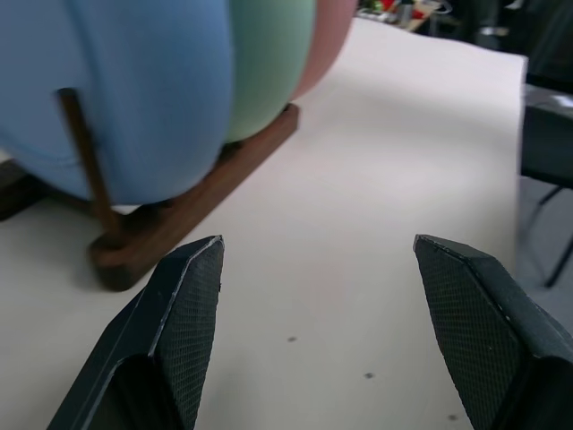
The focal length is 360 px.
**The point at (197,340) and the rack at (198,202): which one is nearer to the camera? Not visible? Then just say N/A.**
The point at (197,340)

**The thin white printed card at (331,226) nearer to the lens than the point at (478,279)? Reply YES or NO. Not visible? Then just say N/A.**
N/A

